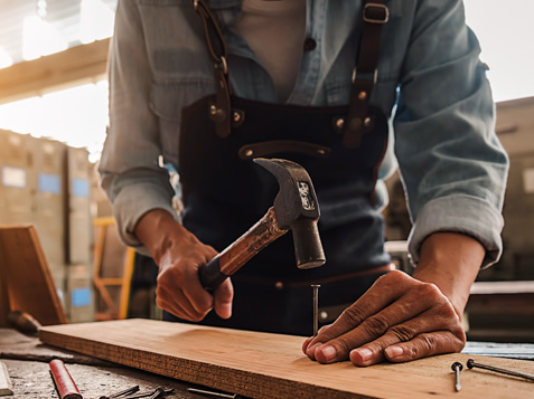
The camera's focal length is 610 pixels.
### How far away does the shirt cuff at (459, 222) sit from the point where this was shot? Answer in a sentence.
The shirt cuff at (459, 222) sits about 35.5 inches away.

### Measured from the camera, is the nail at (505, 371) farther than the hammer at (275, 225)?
no

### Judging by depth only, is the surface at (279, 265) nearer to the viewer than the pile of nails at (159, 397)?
no

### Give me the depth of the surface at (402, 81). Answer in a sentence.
The depth is 42.0 inches.

